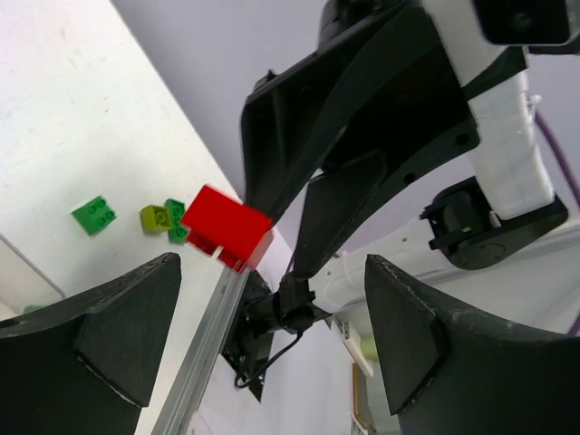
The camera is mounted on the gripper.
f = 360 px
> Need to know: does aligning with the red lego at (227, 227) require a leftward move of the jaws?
Yes.
